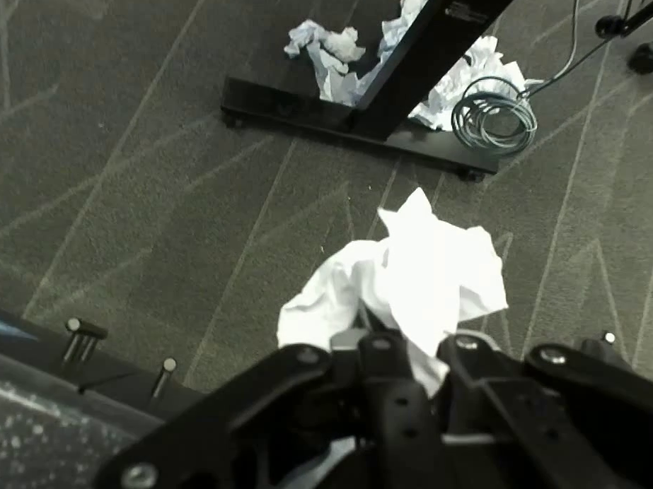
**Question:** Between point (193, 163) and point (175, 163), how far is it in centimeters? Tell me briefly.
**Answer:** Estimated: 3.6 cm.

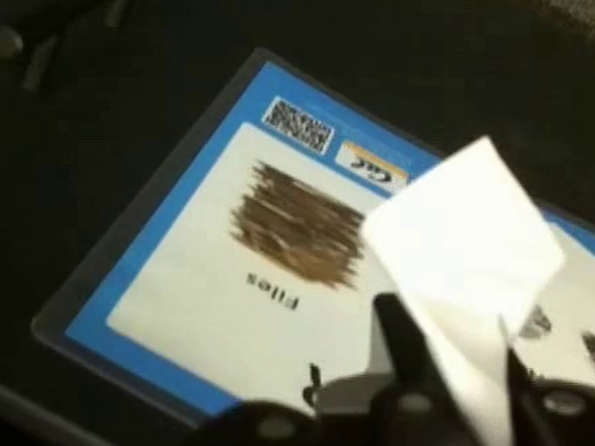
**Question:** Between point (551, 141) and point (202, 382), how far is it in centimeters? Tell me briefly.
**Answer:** Estimated: 30.7 cm.

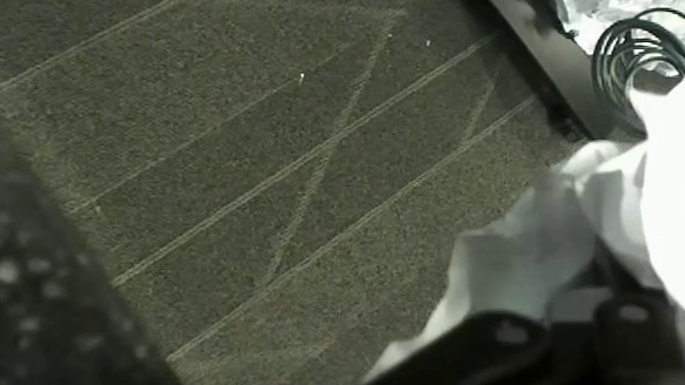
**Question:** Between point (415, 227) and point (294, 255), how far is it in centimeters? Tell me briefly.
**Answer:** Estimated: 16.5 cm.

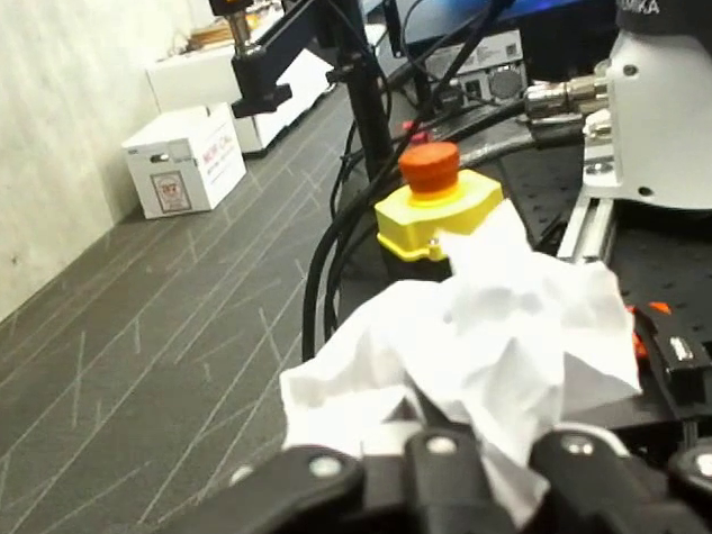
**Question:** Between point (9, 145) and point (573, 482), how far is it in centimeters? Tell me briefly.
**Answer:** Estimated: 282.8 cm.

